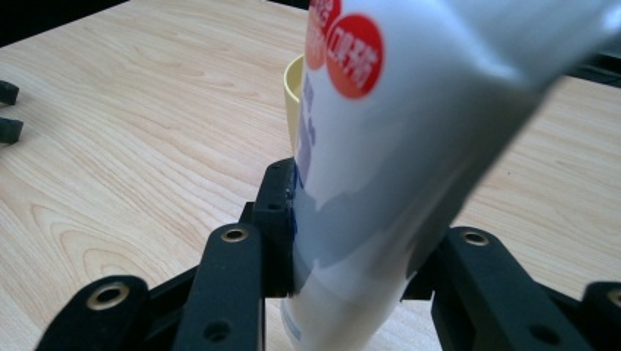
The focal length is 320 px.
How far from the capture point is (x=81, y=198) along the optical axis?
0.265 metres

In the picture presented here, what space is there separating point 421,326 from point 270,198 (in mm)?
162

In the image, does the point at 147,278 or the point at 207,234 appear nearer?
the point at 147,278

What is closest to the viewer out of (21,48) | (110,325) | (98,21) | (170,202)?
(110,325)

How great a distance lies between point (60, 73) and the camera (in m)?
0.397

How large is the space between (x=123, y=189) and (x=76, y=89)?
0.193 metres

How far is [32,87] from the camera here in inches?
14.87

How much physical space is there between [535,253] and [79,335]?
26.8 centimetres

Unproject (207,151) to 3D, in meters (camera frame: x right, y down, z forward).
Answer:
(-0.097, -0.023, 0.301)

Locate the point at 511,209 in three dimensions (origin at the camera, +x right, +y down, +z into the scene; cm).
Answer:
(16.1, 2.8, 25.3)

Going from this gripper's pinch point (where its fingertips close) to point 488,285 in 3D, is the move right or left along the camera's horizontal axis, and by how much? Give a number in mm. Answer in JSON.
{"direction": "right", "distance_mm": 24}

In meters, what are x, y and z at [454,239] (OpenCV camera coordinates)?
(0.034, 0.015, 0.074)

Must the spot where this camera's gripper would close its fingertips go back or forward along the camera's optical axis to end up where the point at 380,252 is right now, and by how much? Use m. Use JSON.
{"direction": "back", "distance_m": 0.049}

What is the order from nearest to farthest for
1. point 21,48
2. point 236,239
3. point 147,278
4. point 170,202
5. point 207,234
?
1. point 236,239
2. point 147,278
3. point 207,234
4. point 170,202
5. point 21,48

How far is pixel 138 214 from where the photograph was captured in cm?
25.3

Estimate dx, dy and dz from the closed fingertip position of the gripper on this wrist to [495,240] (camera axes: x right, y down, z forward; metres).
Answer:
(0.035, 0.009, -0.038)

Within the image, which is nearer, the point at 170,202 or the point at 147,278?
the point at 147,278

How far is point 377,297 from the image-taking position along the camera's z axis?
0.240ft

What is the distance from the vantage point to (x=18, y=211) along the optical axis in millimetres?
256

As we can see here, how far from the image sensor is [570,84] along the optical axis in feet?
1.231

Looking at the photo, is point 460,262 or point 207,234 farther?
point 207,234

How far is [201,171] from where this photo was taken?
28.4 centimetres

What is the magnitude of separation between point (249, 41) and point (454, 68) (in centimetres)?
45.9

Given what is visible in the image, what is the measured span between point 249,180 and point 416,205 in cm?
23.2

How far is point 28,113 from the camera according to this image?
0.345m

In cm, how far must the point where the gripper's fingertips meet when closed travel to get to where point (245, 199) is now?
16.3

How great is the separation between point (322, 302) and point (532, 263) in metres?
0.213
